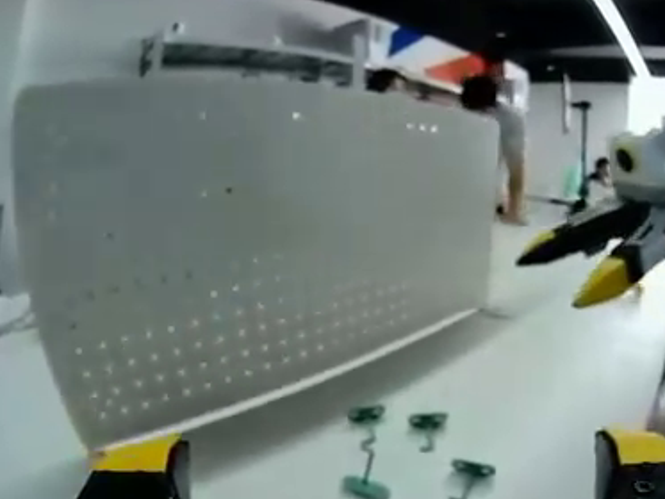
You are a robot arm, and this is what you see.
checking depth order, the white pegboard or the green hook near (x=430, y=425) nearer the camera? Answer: white pegboard
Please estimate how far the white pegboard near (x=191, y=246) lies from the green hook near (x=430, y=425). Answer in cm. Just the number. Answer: 31.7
